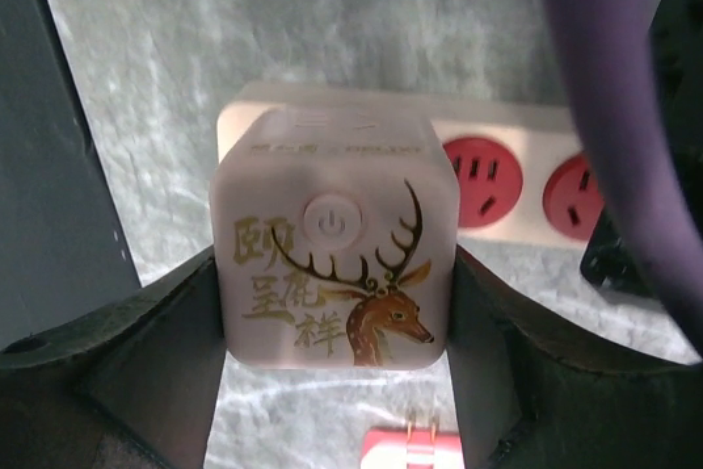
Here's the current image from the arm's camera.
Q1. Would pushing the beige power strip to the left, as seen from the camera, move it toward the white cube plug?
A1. yes

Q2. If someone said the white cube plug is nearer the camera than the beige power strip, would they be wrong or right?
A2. right

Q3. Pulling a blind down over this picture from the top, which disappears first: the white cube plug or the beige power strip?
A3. the beige power strip

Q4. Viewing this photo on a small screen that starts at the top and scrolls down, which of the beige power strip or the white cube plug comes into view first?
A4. the beige power strip

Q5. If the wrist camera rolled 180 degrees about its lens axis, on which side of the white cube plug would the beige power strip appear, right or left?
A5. left

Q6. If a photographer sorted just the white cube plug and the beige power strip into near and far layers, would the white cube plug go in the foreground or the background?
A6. the foreground

